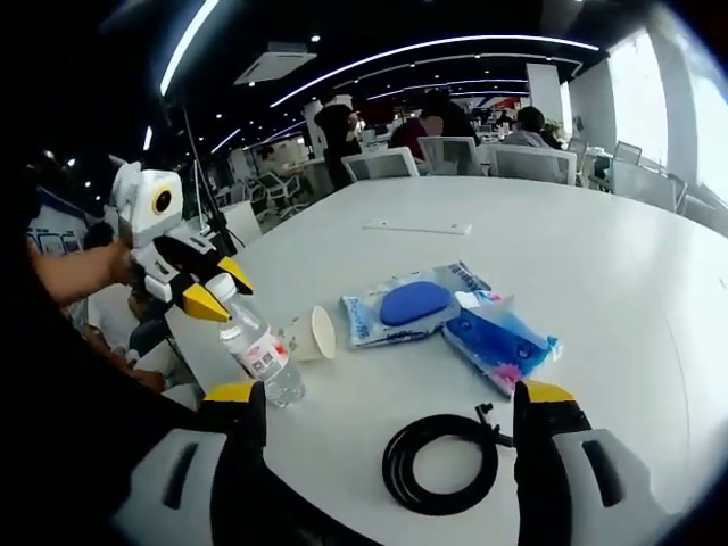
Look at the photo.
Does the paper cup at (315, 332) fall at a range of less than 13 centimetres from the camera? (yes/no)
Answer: No
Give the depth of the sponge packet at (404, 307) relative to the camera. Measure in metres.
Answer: Around 0.376 metres
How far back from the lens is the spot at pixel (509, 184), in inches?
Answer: Around 34.9 inches
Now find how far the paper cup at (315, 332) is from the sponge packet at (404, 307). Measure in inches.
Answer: Around 5.6 inches
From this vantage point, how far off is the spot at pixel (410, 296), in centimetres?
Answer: Around 39.3 centimetres
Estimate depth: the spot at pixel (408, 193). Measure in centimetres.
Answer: Around 95.3 centimetres
